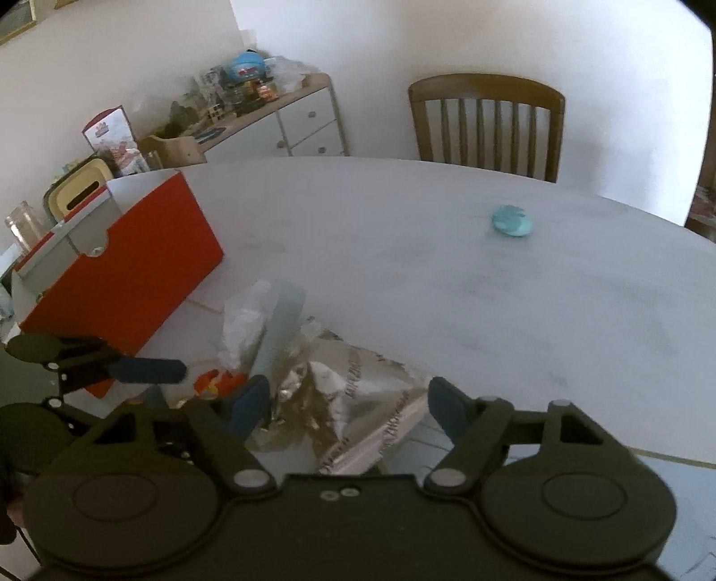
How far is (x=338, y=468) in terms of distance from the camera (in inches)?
5.21

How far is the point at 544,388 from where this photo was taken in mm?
172

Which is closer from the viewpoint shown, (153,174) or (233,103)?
(153,174)

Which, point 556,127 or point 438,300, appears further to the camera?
point 556,127

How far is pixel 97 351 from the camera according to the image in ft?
0.562

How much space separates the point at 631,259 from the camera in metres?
0.217

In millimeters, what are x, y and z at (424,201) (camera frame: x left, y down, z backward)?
(-74, -108, -329)

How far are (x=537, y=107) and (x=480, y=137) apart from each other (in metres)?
0.207

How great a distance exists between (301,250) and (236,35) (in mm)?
1220

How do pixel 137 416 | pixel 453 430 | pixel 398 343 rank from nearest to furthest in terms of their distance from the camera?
pixel 137 416
pixel 453 430
pixel 398 343

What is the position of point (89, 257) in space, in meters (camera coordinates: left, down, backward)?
(0.213, -0.039, -0.207)

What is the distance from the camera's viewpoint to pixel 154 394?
0.745 ft

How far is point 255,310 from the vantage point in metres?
0.216

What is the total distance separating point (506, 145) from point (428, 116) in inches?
9.76

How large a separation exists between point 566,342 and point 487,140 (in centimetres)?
86.6

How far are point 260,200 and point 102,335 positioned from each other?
0.874ft

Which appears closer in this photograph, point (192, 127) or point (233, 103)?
point (192, 127)

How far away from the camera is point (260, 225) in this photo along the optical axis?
1.204 ft

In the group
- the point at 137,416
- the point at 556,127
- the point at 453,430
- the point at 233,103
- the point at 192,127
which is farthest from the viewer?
the point at 233,103

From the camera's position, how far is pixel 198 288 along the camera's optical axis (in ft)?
1.019

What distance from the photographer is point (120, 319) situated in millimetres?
244

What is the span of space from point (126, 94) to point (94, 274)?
0.895m

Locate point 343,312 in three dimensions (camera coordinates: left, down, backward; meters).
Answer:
(0.007, 0.005, -0.249)
